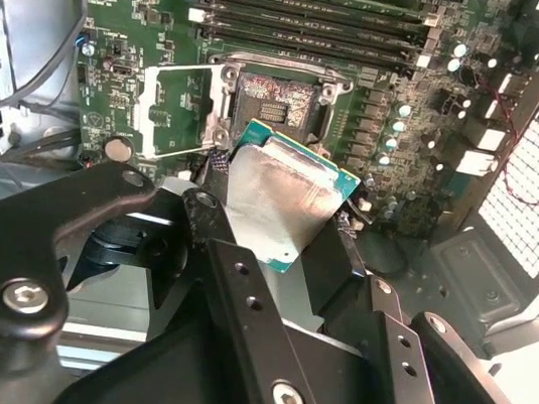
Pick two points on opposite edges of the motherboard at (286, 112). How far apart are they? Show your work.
Actual span: about 29.5 cm
Edges: (82, 112), (490, 112)
Span in the image = 490 - 82 = 408 px
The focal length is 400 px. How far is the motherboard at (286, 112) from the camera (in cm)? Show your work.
Distance from the camera = focal length * actual span / span in the image = 400 * 29.5 / 408 = 28.9 cm
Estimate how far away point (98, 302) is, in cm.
23.9
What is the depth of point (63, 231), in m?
0.078
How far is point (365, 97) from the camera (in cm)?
28.7
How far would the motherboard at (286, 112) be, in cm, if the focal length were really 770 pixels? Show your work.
Distance from the camera = focal length * actual span / span in the image = 770 * 29.5 / 408 = 55.7 cm
